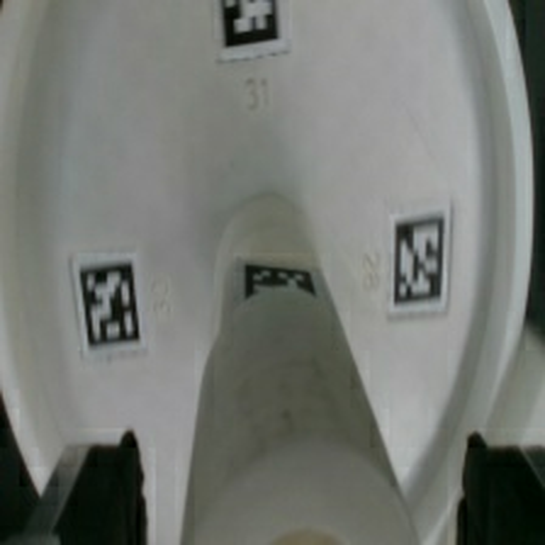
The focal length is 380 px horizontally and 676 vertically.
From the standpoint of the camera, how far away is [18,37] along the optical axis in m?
0.127

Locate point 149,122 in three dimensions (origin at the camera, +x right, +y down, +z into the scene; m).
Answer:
(-0.048, -0.031, 0.144)

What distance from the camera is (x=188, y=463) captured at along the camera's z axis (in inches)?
6.88

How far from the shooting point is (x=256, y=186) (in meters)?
0.152

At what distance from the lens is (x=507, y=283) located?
15.7 centimetres

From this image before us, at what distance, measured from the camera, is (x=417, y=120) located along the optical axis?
15.2cm

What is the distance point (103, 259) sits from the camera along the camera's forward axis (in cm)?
15.3

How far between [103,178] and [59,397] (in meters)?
0.058

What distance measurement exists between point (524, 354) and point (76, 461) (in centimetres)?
16.7

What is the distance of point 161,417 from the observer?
169mm

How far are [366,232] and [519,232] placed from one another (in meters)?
0.059

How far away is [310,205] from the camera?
0.156 meters

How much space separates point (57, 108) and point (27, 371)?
0.198ft

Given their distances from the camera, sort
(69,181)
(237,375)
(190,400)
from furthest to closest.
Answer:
1. (190,400)
2. (69,181)
3. (237,375)

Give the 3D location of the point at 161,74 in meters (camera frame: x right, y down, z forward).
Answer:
(-0.042, -0.040, 0.141)

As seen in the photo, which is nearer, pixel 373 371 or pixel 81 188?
pixel 81 188

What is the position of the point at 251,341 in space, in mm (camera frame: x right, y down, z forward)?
(-6, 9, 87)

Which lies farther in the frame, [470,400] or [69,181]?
[470,400]

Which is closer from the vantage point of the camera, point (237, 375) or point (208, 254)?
point (237, 375)

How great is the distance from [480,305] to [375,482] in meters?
0.123

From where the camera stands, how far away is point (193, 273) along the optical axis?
158 millimetres

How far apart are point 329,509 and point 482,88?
126 mm

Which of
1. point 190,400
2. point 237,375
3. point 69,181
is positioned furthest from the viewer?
point 190,400
